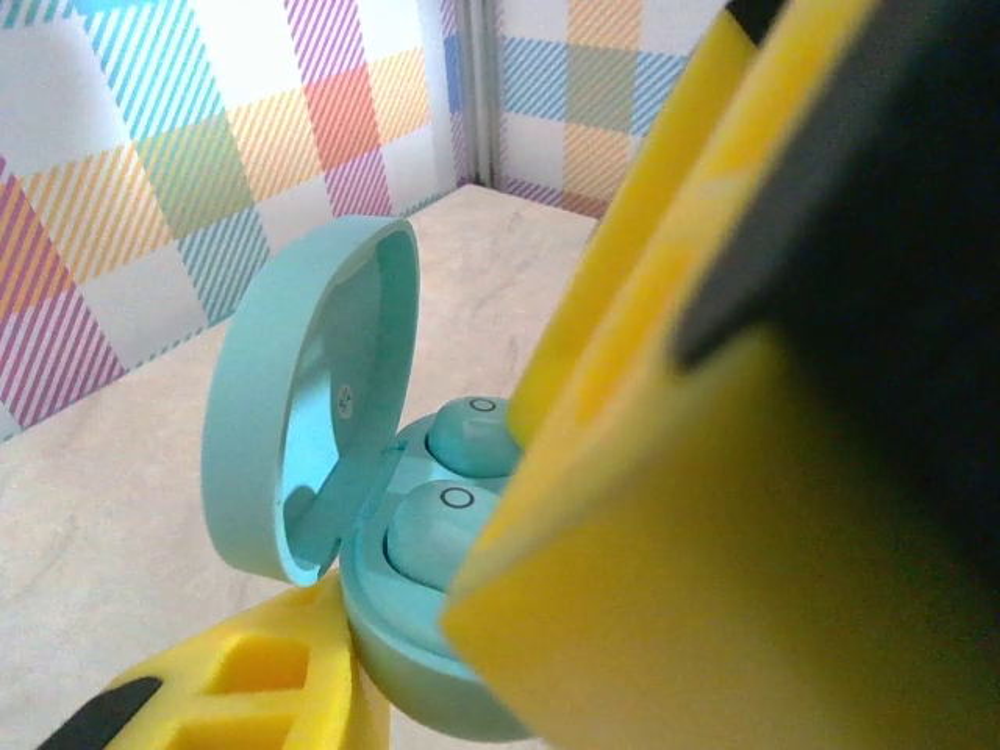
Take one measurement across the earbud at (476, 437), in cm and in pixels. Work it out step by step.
Physical size ~ 1.3 cm
Endpoints: (427, 437), (511, 437)
Size in the image = 511 - 427 = 84 px
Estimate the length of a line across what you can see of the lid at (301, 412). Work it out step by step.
Physical size ~ 4.5 cm
Endpoints: (259, 574), (354, 218)
Size in the image = sqrt((354 - 259)**2 + (574 - 218)**2) = 368 px
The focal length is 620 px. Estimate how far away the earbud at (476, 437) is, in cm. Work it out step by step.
Depth = focal length * physical size / size in the image = 620 * 1.3 / 84 = 9.6 cm
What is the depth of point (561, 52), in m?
0.706
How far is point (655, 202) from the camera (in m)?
0.077
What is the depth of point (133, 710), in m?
0.055
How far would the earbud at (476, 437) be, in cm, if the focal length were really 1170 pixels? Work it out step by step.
Depth = focal length * physical size / size in the image = 1170 * 1.3 / 84 = 18.1 cm
